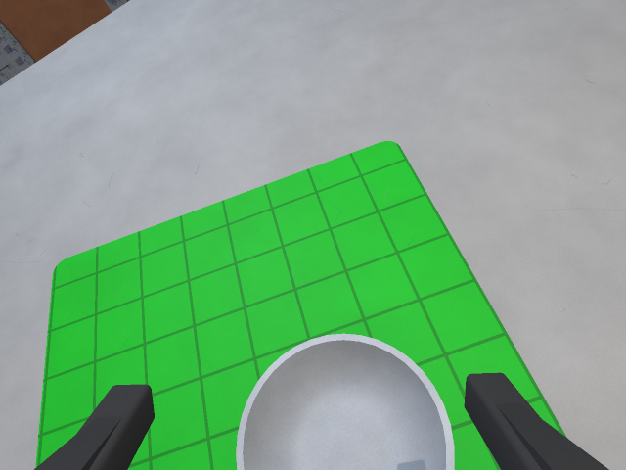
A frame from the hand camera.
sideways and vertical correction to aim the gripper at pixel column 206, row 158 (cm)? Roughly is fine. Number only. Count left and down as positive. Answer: (7, -3)
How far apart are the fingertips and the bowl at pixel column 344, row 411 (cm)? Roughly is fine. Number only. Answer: 13
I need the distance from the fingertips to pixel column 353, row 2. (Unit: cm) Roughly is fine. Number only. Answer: 39
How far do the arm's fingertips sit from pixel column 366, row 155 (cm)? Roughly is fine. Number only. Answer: 22
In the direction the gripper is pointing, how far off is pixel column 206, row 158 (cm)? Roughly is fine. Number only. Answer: 25
